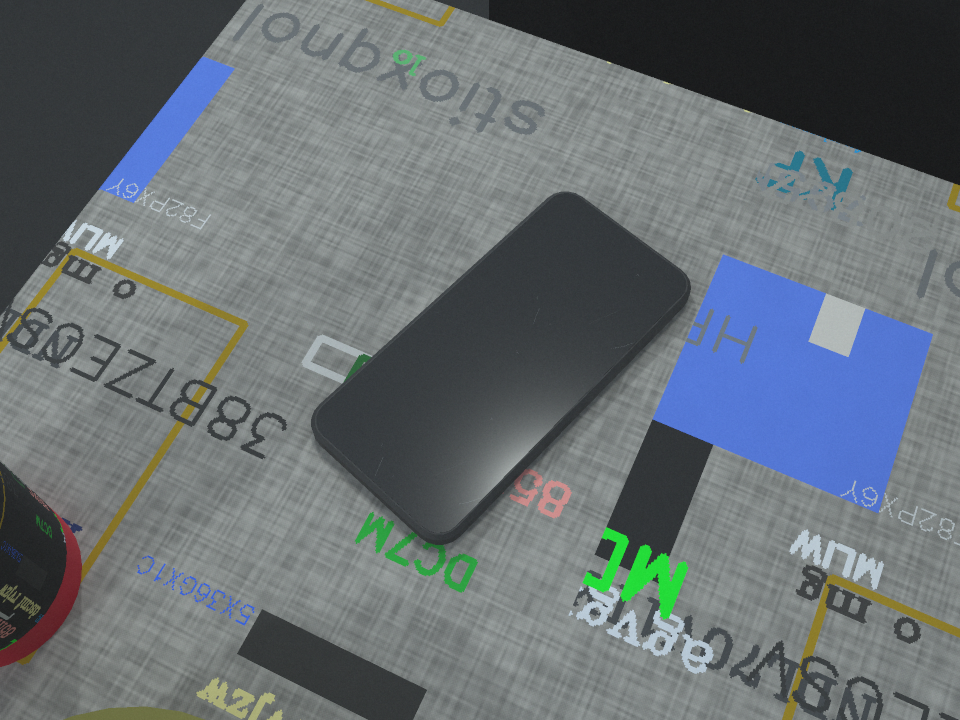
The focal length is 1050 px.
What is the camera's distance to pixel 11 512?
29.4 cm

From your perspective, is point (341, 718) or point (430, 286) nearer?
point (341, 718)

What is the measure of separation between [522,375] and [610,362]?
32 millimetres

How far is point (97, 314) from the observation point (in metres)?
0.392

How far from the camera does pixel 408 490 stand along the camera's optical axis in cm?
35.3

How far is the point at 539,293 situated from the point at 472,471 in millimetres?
74

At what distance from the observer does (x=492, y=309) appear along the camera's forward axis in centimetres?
38.5

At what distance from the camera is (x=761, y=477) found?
1.198ft

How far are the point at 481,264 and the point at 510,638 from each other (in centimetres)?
13.8

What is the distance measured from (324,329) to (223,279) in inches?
1.78

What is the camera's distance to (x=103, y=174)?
148.7cm

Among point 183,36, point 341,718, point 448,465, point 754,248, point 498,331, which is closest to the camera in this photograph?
point 341,718

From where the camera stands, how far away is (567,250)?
1.304ft

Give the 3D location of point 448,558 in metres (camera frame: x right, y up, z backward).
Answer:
(-0.011, -0.066, -0.351)

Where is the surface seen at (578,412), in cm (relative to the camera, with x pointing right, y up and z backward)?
(3.5, -1.9, -37.1)

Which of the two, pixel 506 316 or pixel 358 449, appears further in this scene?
pixel 506 316

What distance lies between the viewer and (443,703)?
1.082ft

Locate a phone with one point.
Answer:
(499, 365)
